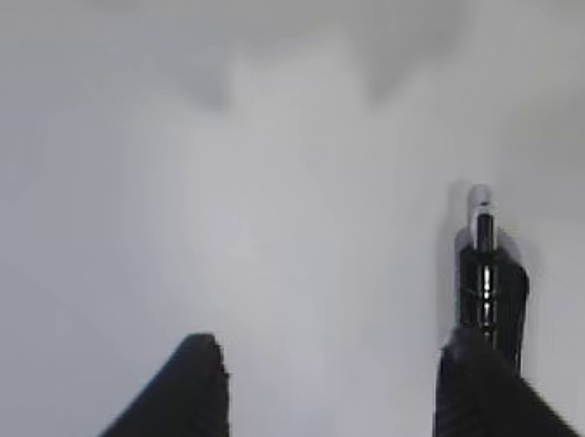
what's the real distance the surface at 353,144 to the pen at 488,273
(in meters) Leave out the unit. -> 0.042
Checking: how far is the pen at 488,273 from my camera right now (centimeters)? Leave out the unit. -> 19.2
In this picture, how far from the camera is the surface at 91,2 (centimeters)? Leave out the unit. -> 17.7
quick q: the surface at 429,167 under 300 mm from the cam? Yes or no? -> Yes
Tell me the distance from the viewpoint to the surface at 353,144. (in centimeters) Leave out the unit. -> 19.0
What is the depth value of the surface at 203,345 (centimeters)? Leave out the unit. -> 11.3
